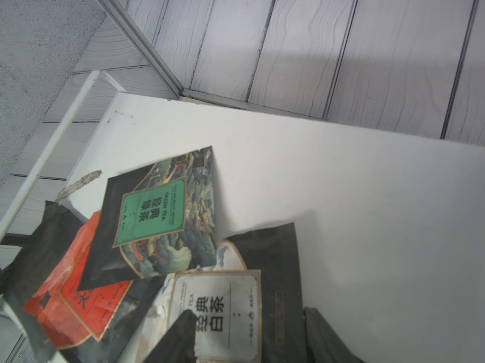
Lining my fingers up with the green label takes a sideways move of 68 millimeters left.
The vertical component of the green label's offset from the gripper axis, in the wrist image, is 16 millimeters up.
The forward offset of the green label from the gripper's fingertips along the gripper's axis is 61 millimeters.
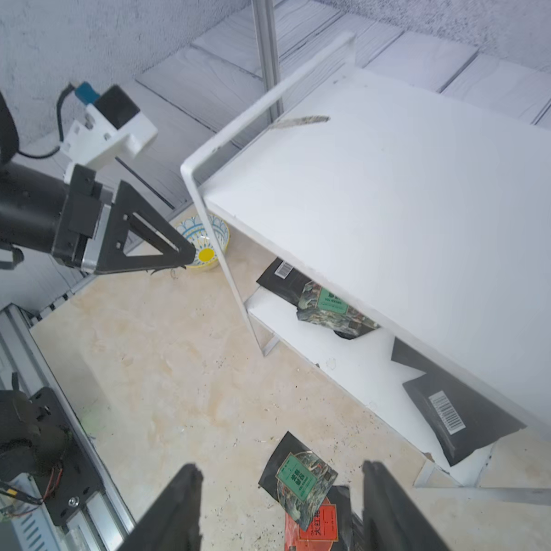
Lining my fingers up with the green label at pixel (295, 475) takes a sideways move of 13 millimeters right.
The vertical component of the green label at pixel (295, 475)'s offset from the gripper axis, in the wrist image, is 311 millimeters down.
The forward offset of the green label at pixel (295, 475) from the gripper's fingertips along the gripper's axis is 214 millimeters.
